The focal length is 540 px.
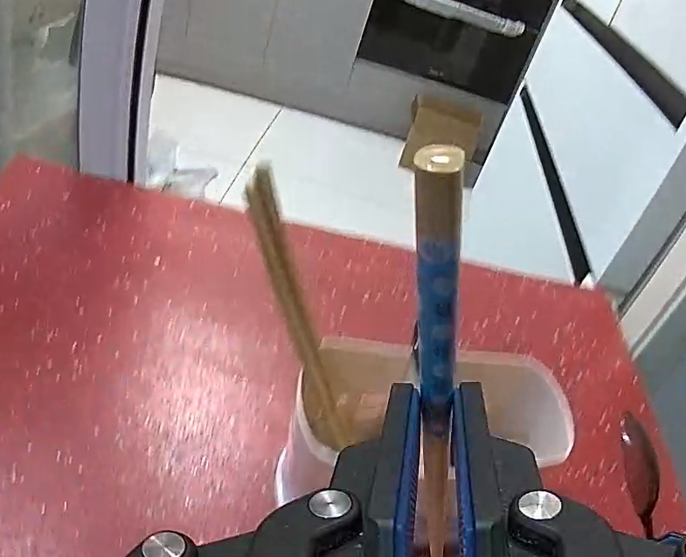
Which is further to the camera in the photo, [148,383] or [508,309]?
[508,309]

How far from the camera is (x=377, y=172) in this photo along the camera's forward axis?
1.847m

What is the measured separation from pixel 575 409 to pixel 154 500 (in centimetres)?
38.5

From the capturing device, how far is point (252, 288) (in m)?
0.510

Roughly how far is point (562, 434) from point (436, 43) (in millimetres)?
1768

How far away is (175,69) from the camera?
2.009m

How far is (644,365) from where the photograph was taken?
568 millimetres

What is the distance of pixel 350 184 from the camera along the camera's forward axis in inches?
69.33

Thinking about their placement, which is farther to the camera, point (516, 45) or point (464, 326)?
point (516, 45)

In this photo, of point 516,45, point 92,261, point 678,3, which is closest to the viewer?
point 92,261

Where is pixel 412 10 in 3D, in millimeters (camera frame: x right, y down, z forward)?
(218, -938, 1720)

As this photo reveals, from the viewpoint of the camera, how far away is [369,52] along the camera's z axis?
6.064ft

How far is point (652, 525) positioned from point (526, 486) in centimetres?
42.6

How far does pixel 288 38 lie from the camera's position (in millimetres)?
1862

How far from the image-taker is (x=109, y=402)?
0.382 m

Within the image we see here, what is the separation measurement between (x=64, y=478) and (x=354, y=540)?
1.095 feet

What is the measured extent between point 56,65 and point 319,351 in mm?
692

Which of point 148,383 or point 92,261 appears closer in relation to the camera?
point 148,383

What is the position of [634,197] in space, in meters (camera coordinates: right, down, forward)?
(0.386, -0.108, 0.638)

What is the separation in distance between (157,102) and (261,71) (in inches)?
16.50

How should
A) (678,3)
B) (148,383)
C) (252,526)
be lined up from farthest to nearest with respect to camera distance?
(678,3) → (148,383) → (252,526)

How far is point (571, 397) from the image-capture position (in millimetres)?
491

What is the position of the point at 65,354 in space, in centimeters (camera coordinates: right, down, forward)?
(-23.2, 6.3, 40.2)
